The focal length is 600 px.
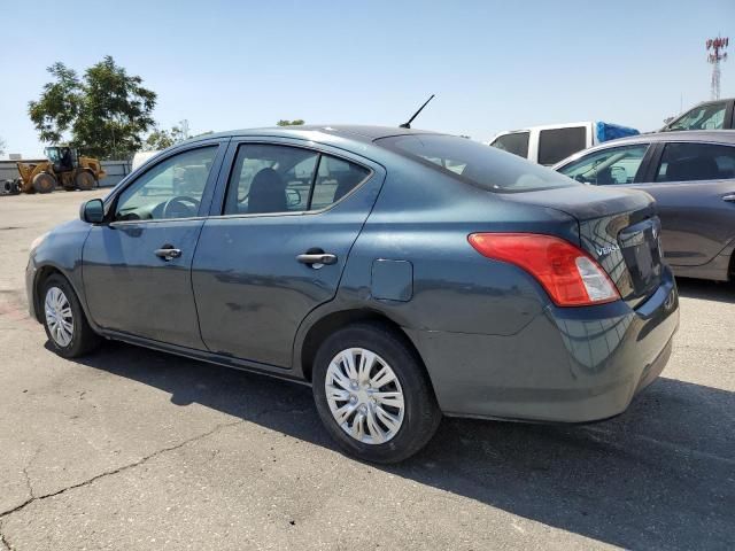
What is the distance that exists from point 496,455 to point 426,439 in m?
0.45

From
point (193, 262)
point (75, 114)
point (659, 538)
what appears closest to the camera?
point (659, 538)

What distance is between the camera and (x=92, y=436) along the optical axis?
328 cm

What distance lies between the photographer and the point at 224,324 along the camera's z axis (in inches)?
132

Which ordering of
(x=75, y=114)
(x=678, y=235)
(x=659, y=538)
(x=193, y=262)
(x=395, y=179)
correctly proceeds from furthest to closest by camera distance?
1. (x=75, y=114)
2. (x=678, y=235)
3. (x=193, y=262)
4. (x=395, y=179)
5. (x=659, y=538)

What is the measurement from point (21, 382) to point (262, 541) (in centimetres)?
270

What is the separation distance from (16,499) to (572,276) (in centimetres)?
261

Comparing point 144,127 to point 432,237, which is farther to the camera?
point 144,127

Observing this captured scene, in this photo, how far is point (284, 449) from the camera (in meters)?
3.09

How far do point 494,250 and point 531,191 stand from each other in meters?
0.58

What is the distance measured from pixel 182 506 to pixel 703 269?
5231mm

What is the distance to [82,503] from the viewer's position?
8.66 ft

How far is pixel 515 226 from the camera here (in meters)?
2.43

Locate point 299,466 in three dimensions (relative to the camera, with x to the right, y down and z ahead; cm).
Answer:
(-33, 93, 291)

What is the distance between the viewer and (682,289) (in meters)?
6.18

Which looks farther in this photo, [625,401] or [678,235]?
[678,235]

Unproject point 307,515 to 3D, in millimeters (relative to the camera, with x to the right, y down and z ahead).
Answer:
(-254, 1013, 2510)

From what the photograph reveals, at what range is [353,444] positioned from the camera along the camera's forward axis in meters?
2.92

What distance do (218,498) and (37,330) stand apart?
149 inches

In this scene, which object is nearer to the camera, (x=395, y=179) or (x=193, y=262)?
(x=395, y=179)

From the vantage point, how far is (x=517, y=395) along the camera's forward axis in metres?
2.46

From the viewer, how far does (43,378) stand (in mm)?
4215

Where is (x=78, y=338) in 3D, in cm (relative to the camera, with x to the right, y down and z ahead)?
(-215, 47, 444)
